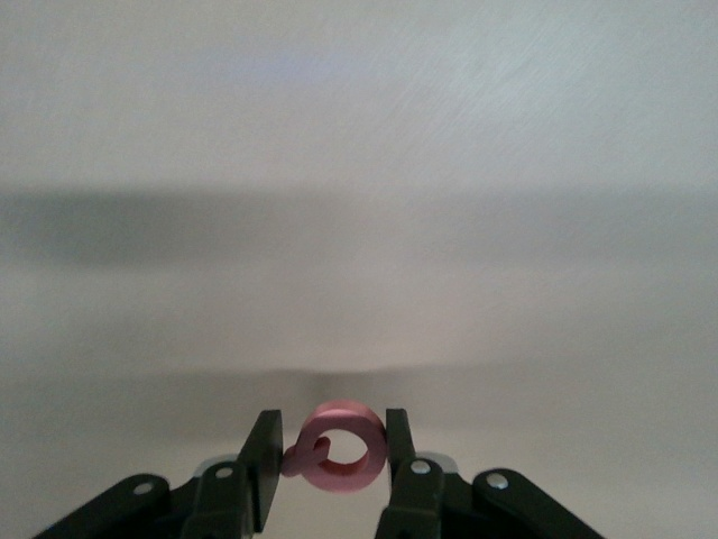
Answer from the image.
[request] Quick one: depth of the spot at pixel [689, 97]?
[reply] I'd estimate 17.7 cm.
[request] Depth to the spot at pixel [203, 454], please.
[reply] It's 20.2 cm away.
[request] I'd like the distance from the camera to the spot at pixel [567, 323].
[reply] 20.0 cm or so.
